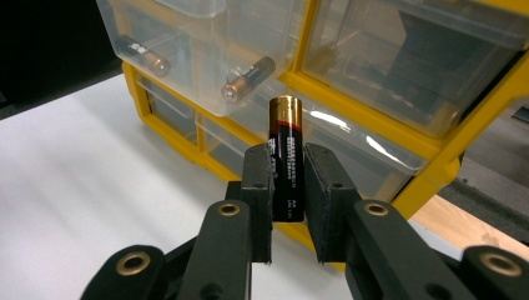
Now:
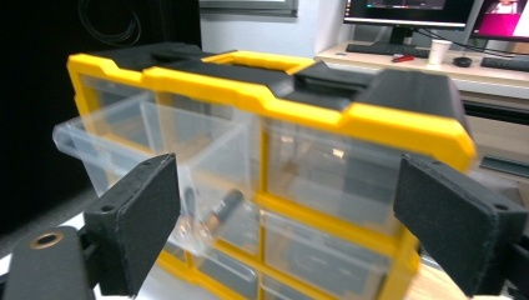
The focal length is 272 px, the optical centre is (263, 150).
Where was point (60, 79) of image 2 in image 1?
out of view
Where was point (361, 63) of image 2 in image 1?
out of view
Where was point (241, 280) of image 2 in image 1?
hidden
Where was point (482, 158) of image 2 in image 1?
[517, 107]
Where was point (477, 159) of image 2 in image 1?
[511, 107]
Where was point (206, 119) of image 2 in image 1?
out of view
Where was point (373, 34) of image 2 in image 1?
out of view
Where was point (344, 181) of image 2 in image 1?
[400, 63]
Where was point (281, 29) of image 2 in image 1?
out of view
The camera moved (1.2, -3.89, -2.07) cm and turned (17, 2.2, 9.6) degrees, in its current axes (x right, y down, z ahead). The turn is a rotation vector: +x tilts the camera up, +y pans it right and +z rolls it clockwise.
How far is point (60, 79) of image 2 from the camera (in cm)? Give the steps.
In image 1: out of view, so can't triangulate
Estimated depth ≈ 121.5 cm
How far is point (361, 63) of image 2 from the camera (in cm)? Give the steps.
In image 1: out of view, so can't triangulate
Estimated depth ≈ 121.4 cm
